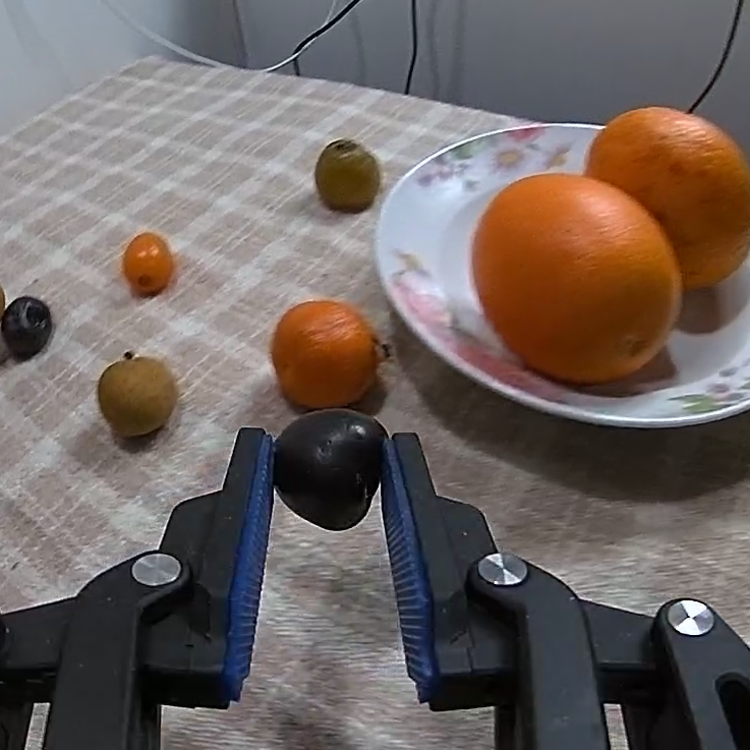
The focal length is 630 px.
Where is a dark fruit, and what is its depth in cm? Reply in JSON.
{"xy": [329, 455], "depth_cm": 11.7}
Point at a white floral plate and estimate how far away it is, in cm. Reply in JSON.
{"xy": [742, 340], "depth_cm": 18.8}
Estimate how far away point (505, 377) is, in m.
0.179
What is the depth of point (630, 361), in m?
0.170
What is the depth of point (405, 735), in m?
0.126
